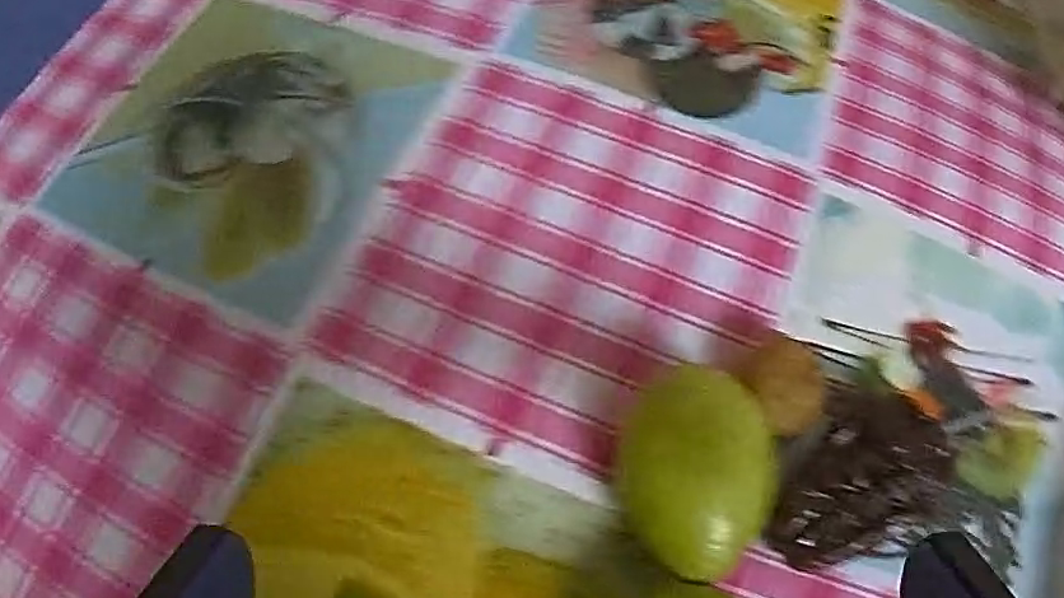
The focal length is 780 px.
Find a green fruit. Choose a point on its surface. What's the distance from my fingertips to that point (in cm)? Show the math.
Where the fingertips would meet: at (568, 506), depth ≈ 13.1 cm
Green fruit: at (695, 461), depth ≈ 16.7 cm
Forward = object depth − fingertip depth = 16.7 − 13.1 = 3.6 cm
Right of the fingertips ≈ 2.8 cm
Down from the fingertips ≈ 0.0 cm
Straight-line distance = √(forward² + right² + down²) = √(3.6² + 2.8² + 0.0²) = 4.6 cm
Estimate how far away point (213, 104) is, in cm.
23.8
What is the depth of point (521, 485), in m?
0.19
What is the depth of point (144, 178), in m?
0.22
